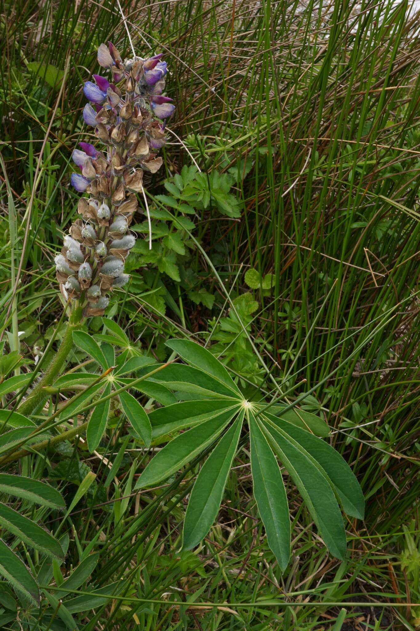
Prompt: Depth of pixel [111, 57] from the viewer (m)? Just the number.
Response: 0.503

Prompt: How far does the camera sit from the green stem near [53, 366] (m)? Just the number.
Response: 0.526

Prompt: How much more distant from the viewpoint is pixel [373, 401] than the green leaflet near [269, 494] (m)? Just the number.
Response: 0.229

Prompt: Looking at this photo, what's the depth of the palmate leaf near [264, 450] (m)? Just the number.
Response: 0.479

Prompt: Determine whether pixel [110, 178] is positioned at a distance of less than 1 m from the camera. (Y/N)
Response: Y

